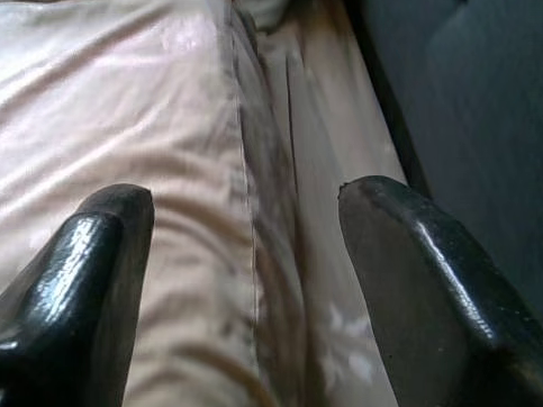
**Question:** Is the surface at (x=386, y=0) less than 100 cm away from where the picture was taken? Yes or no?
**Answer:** yes

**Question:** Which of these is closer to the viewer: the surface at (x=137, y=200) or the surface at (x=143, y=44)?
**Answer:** the surface at (x=137, y=200)

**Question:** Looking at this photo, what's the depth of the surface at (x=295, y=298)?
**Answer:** roughly 32.1 cm

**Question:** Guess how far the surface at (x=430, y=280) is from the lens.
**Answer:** roughly 6.9 cm

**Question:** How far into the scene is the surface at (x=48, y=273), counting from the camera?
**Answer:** roughly 6.0 cm

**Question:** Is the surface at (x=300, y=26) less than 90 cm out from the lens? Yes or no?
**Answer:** yes

